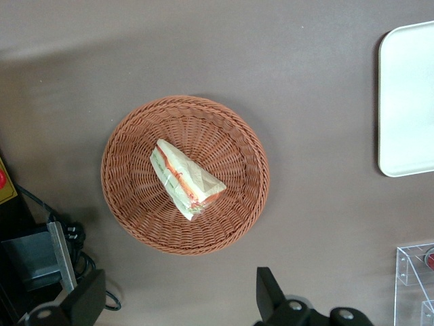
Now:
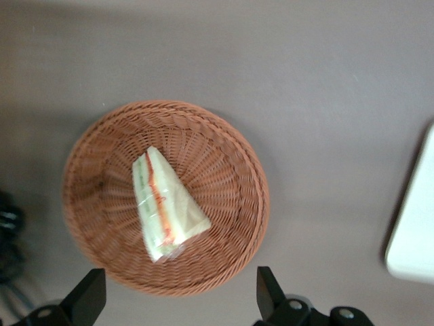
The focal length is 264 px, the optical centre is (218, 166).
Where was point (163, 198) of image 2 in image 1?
[181, 173]
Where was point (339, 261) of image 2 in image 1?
[342, 183]
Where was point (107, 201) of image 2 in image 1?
[140, 194]
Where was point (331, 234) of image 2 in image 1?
[328, 163]
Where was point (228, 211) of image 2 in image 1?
[236, 171]
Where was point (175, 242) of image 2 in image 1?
[199, 201]
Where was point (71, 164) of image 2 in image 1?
[104, 173]
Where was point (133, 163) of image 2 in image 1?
[150, 157]
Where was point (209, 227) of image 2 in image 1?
[225, 188]
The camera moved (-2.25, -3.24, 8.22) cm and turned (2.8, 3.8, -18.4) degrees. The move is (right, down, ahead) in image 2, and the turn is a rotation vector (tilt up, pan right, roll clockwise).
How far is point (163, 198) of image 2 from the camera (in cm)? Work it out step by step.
Match in image 1: (181, 173)
Lens distortion: small
Without the rotation = (181, 173) rotated by (-2.8, -3.8, 18.4) degrees = (161, 171)
Shift in y = 171 - 198 = -27 px
Pixels from centre = 171 - 166 = 5 px
Depth = (focal length * move down - pixels from centre * move ahead) / shift = (264 * (-3.24) - 5 * 8.22) / (-27) = (-855.36 - 41.1) / (-27) = -896.46 / (-27) = 33.2 cm
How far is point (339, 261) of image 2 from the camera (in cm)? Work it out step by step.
Match in image 1: (342, 183)
Lens distortion: small
Without the rotation = (342, 183) rotated by (-2.8, -3.8, 18.4) degrees = (309, 230)
Shift in y = 230 - 261 = -31 px
Pixels from centre = 230 - 166 = 64 px
Depth = (focal length * move down - pixels from centre * move ahead) / shift = (264 * (-3.24) - 64 * 8.22) / (-31) = (-855.36 - 526.08) / (-31) = -1381.44 / (-31) = 44.6 cm
